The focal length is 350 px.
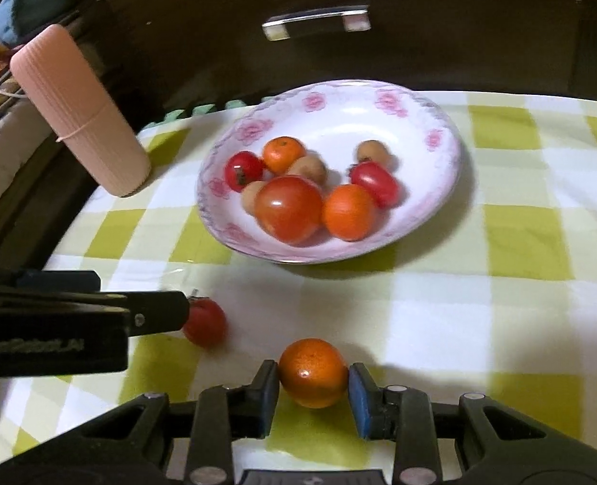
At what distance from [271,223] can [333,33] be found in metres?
0.201

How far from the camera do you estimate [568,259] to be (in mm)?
174

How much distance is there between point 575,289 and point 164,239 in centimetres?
29.9

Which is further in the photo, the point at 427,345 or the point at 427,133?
the point at 427,133

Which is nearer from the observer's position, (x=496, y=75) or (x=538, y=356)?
(x=538, y=356)

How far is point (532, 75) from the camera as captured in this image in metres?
0.243

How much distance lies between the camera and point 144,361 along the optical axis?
217mm

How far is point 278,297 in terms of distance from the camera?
0.220 meters

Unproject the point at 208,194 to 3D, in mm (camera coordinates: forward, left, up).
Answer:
(251, 65, 35)

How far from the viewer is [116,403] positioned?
0.664 ft

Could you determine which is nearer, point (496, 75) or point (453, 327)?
point (453, 327)

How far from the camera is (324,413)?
17.0 cm

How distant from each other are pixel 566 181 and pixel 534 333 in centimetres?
12.4

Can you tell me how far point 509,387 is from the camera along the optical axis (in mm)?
148

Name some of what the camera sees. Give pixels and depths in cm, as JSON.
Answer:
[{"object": "metal handle", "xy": [314, 20], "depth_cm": 26.3}, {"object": "white floral bowl", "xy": [448, 146], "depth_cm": 21.3}, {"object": "loose small red tomato", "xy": [205, 322], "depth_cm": 20.1}, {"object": "tall pink ribbed cylinder", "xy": [79, 111], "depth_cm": 25.0}, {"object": "loose small orange", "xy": [313, 372], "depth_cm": 13.1}]

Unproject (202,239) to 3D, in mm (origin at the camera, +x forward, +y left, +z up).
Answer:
(269, 74, 4)

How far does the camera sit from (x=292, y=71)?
13.04 inches

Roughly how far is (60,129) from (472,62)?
0.364 meters
